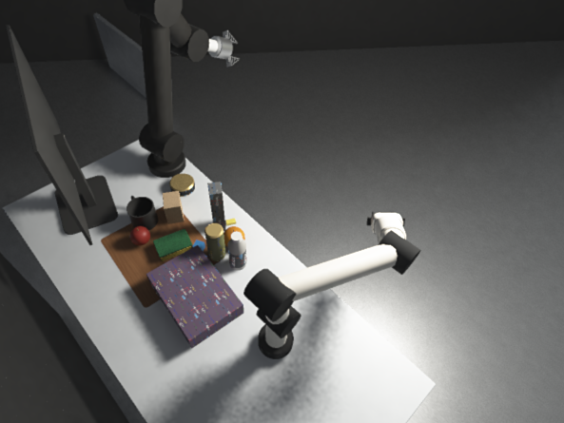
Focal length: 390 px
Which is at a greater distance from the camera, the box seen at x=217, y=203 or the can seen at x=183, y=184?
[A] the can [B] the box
A
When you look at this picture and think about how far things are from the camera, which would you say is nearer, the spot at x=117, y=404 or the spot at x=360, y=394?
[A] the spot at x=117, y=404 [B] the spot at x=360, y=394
B
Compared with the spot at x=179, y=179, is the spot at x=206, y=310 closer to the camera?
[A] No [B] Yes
B
